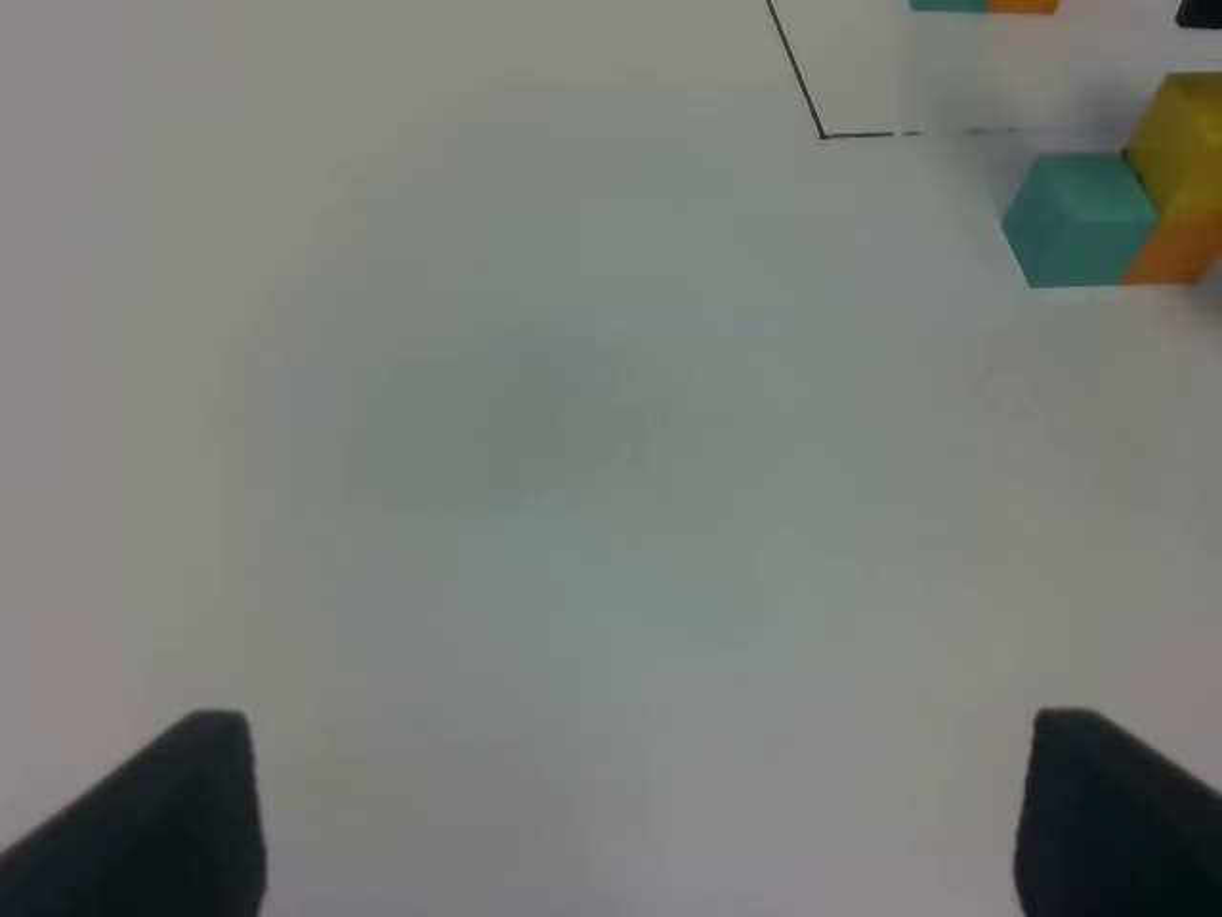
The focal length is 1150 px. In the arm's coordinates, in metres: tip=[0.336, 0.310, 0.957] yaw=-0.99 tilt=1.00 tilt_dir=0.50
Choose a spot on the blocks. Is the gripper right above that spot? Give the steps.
Blocks: at (1077, 218)
Where the gripper would land: below the image
Offset right in the image ≈ 0.207 m
Offset up in the image ≈ 0.297 m
Image right, in the arm's axes = (cos(yaw), sin(yaw)) = (cos(-0.99), sin(-0.99)) = (0.549, -0.836)
Image up, in the arm's axes = (-sin(yaw), cos(yaw)) = (0.836, 0.549)
Move = offset right × image right + offset up × image up = 0.207 × (0.549, -0.836) + 0.297 × (0.836, 0.549) = (0.362, -0.010) m
New position = tip + move = (0.336, 0.310) + (0.362, -0.010) = (0.698, 0.300) m
Distance to move = √(0.362² + (-0.010)²) = 0.362 m
Lined up (within 0.02 m)? 0.362 ≥ 0.02, so no
